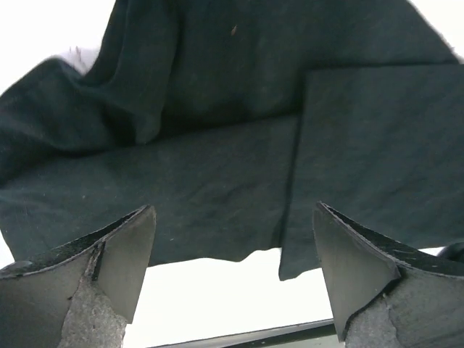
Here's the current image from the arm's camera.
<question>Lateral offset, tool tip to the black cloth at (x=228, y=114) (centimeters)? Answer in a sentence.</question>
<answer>The side offset from the fingertips to the black cloth at (x=228, y=114) works out to 0.3 centimeters to the left.</answer>
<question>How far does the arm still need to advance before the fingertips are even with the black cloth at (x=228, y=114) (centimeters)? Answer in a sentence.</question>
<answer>Only counting the approach direction, the black cloth at (x=228, y=114) is forward of the fingertip plane by 5.6 centimeters.</answer>
